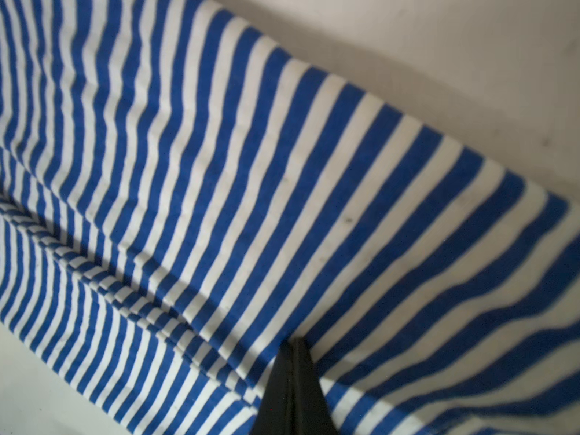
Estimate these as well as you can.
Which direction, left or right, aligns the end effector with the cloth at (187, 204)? left
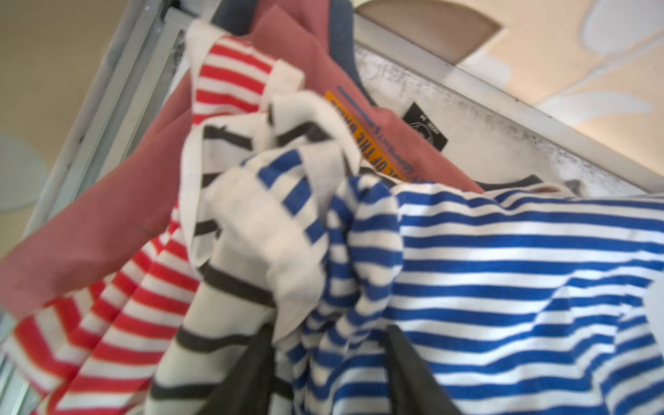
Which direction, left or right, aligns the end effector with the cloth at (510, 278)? right
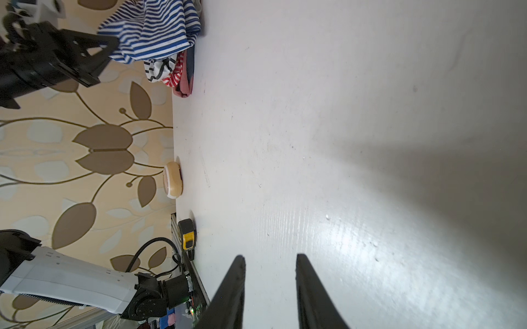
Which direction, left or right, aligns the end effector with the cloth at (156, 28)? left
